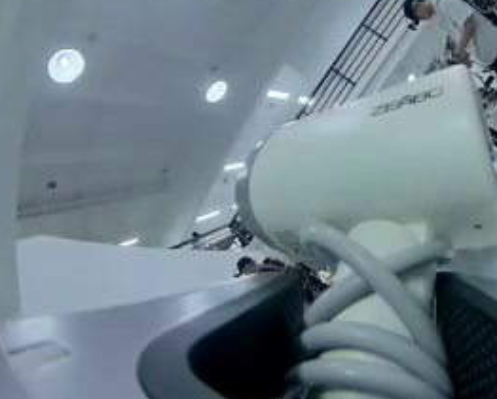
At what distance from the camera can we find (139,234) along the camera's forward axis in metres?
9.271

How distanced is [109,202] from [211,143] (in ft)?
9.750

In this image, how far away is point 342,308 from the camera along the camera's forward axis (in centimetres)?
9.9

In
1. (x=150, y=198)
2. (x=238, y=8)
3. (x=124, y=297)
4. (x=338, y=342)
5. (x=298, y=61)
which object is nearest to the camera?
(x=338, y=342)

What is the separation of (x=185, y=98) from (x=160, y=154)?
1653 mm

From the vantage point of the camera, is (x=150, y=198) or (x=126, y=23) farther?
(x=150, y=198)

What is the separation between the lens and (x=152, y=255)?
451.3 centimetres

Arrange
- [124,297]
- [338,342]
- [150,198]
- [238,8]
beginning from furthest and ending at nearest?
[150,198]
[238,8]
[124,297]
[338,342]

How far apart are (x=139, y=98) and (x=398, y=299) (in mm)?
6482

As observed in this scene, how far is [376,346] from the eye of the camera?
3.26 inches

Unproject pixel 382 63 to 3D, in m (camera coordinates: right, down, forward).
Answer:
(2.650, -2.832, 5.052)

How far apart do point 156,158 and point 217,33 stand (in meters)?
3.389

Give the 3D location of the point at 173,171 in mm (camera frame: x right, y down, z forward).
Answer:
(-2040, -702, 8270)

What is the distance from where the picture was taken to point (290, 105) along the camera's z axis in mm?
6890

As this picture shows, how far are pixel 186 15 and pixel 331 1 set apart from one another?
10.892 feet

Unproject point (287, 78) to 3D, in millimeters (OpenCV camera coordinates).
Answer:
(824, -2948, 6719)

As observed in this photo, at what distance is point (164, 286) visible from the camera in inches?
163.55

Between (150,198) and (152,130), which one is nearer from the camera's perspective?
(152,130)

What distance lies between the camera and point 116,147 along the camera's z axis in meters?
6.427

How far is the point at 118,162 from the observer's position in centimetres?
678.6

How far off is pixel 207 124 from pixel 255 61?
1.998 m

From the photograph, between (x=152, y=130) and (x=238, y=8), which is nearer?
(x=238, y=8)

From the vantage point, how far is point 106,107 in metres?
5.535
